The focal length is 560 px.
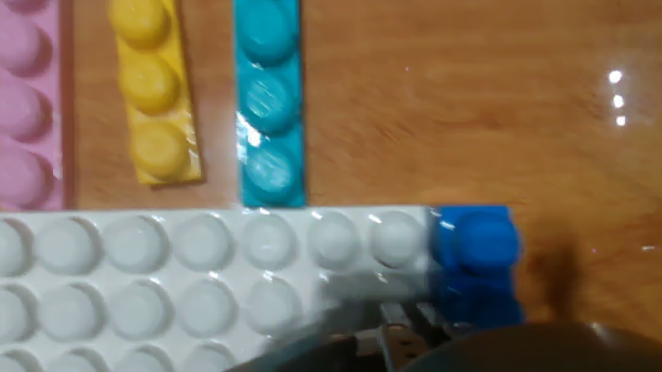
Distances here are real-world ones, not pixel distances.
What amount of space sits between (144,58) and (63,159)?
0.228 feet

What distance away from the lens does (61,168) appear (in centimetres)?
28.0

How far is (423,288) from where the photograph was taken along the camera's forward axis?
273mm

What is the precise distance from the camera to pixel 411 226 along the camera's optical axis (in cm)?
27.1

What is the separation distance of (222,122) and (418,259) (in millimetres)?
128

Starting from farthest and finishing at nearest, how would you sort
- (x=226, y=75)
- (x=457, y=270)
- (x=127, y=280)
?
1. (x=226, y=75)
2. (x=127, y=280)
3. (x=457, y=270)

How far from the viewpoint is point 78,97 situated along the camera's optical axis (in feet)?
0.982

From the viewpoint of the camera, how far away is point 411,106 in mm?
312

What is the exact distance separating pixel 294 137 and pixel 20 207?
5.39 inches

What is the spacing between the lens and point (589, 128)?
0.318 m

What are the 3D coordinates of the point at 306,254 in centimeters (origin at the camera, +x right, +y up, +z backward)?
(-1.2, -3.4, -27.4)

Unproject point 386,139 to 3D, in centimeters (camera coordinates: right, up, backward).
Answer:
(3.1, 2.6, -31.0)

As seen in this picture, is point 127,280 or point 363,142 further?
point 363,142

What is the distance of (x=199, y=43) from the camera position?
1.000 feet

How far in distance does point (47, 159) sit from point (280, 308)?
0.139m

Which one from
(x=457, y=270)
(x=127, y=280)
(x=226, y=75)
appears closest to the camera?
(x=457, y=270)

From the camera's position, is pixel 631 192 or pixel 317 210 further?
pixel 631 192

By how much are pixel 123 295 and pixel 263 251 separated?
0.071 m

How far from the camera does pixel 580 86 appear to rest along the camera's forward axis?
31.9 centimetres

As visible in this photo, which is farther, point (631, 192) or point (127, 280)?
point (631, 192)

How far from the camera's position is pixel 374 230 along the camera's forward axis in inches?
10.78

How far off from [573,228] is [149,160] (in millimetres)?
230

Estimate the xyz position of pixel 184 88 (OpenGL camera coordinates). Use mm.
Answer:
(-75, 50, -285)
